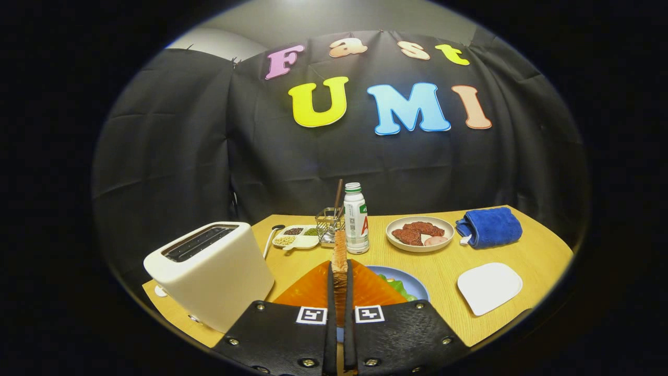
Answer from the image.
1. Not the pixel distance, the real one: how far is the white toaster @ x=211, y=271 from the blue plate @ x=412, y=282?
0.322 m.
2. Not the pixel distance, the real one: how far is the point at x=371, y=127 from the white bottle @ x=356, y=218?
0.504 m.
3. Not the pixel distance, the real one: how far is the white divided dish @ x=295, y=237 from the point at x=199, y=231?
0.315 m.
